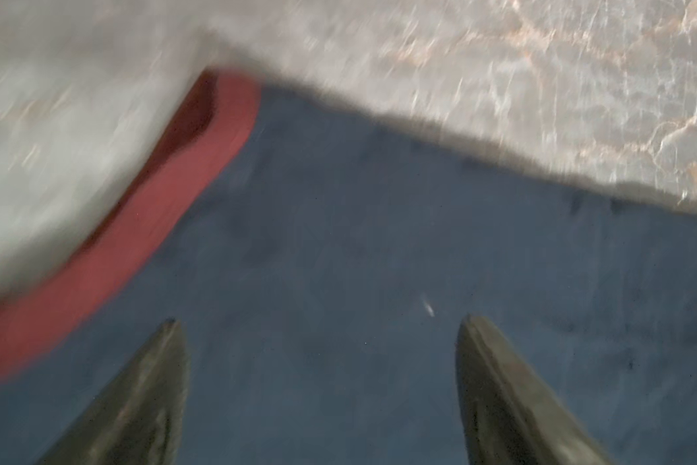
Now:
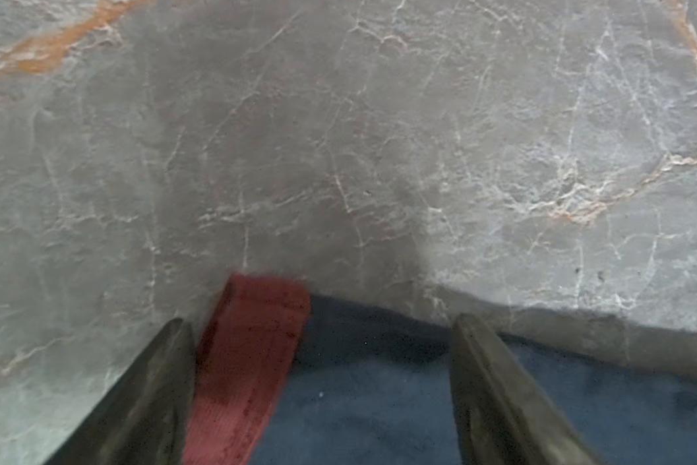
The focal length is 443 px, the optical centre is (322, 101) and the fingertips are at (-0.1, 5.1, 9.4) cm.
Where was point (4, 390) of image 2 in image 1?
[58, 111]
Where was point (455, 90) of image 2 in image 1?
out of view
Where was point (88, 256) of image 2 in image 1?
[115, 37]
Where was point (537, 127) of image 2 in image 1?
[394, 2]
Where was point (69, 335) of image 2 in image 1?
[101, 84]
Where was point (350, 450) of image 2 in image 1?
[280, 173]
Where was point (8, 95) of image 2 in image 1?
out of view
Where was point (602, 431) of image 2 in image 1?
[421, 174]
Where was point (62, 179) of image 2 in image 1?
out of view
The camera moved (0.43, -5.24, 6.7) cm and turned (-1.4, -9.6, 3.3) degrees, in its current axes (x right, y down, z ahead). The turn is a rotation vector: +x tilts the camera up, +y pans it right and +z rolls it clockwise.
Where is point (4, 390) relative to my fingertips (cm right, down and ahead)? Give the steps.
In image 1: (58, 111)
Lens distortion: small
With the camera's turn undone = (58, 111) rotated by (1.4, 9.6, -3.3) degrees = (151, 112)
Disparity in y = 112 - 390 = -278 px
Pixels from centre = 112 - 101 = 11 px
Depth = (focal length * move down - pixels from centre * move ahead) / disparity = (443 * (-5.24) - 11 * 6.7) / (-278) = (-2321.32 - 73.7) / (-278) = -2395.02 / (-278) = 8.6 cm
Right of the camera ≈ -6.2 cm
Down from the camera ≈ 5.3 cm
Offset = (right, down, depth) - fingertips = (-6.2, 5.3, 8.6) - (-0.1, 5.1, 9.4) = (-6.1, 0.2, -0.8) cm
Between the fingers? no
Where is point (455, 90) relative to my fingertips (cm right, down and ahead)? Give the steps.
In image 1: out of view, so can't triangulate
Depth by eye ≈ 10.8 cm
Right of the camera = (x - centre x) * depth / focal length = (455 - 322) * 10.8 / 443 = 3.2 cm
Down from the camera = (y - centre y) * depth / focal length = (90 - 101) * 10.8 / 443 = -0.3 cm
Offset = (right, down, depth) - fingertips = (3.2, -0.3, 10.8) - (-0.1, 5.1, 9.4) = (3.3, -5.4, 1.4) cm
Between the fingers? no
